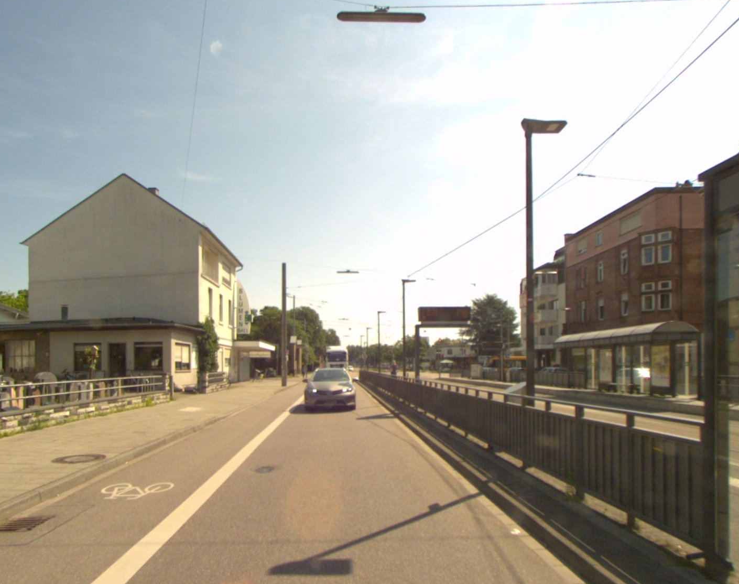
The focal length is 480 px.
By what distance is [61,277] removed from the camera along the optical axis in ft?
102

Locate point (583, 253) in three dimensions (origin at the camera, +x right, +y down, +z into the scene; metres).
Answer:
(20.03, -3.28, 48.82)

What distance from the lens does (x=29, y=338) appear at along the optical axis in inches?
939

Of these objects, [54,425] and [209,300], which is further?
[209,300]

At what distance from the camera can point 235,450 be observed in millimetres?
9012

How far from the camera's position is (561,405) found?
20568 mm

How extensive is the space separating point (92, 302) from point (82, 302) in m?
0.84

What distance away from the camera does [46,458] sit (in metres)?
7.51

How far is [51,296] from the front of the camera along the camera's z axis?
98.9 ft

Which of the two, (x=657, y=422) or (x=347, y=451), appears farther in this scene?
(x=657, y=422)

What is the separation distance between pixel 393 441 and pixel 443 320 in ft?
19.8

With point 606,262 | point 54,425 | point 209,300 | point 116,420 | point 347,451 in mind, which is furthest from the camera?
point 606,262

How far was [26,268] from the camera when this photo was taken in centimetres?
3080

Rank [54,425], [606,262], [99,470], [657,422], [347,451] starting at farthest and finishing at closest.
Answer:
[606,262], [657,422], [54,425], [347,451], [99,470]

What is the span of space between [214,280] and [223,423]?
21064 millimetres

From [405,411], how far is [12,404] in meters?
10.3

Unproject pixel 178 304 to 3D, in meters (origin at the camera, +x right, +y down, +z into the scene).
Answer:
(-11.91, 0.77, 28.60)

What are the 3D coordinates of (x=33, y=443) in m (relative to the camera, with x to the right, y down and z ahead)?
(-6.77, 2.99, 8.64)

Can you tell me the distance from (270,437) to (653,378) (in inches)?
706

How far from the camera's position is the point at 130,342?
2395cm

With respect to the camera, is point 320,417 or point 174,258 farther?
point 174,258

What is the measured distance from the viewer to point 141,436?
1009cm

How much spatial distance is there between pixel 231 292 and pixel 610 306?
3215cm
